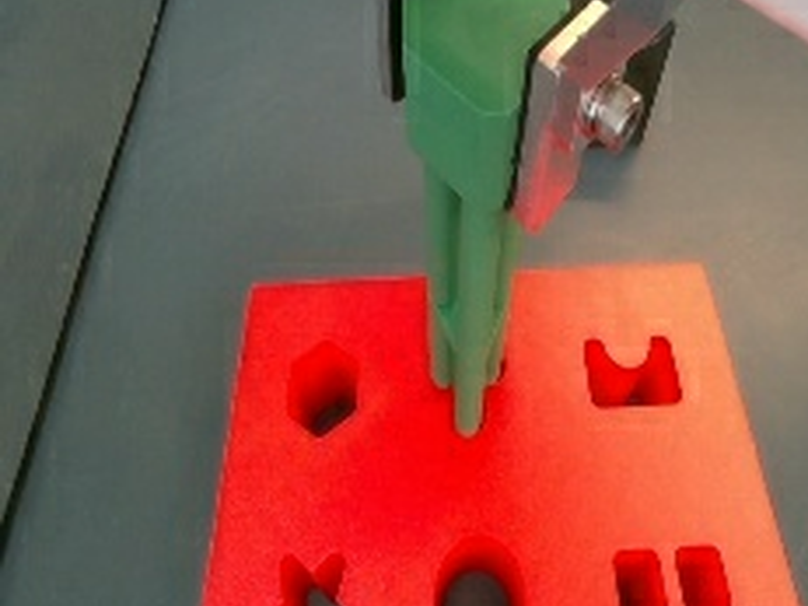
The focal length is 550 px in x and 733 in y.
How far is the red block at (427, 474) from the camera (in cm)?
23.2
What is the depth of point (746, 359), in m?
0.305
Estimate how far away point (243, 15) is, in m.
0.451
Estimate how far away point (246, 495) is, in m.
0.228
